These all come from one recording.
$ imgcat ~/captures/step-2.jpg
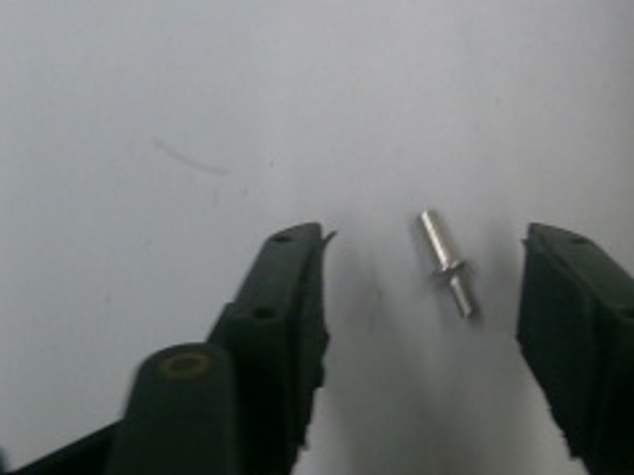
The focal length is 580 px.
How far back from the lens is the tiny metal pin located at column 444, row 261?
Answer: around 11.0 cm
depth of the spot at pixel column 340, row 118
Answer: around 11.7 cm
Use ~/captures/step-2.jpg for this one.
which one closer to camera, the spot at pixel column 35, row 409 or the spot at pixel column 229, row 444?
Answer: the spot at pixel column 229, row 444
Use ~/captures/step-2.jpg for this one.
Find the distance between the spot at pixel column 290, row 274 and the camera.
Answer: around 8.2 cm
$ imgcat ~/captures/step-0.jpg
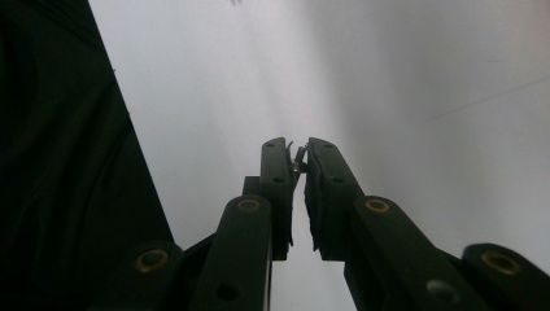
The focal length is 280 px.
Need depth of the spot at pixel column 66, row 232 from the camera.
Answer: around 29.5 cm
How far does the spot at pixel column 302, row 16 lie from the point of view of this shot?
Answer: around 20.4 cm
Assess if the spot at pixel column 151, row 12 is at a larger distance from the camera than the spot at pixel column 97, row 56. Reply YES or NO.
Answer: NO
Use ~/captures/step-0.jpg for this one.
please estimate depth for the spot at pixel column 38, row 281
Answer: around 29.7 cm
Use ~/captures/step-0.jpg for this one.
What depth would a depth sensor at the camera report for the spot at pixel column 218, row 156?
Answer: around 22.0 cm
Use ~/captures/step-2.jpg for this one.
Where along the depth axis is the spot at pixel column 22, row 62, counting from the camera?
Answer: around 13.0 cm
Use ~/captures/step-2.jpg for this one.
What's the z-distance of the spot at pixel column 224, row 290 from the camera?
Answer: around 11.8 cm
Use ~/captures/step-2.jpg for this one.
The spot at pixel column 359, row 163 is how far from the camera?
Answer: around 11.5 cm
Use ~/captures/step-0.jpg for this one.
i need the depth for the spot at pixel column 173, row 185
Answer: around 22.7 cm
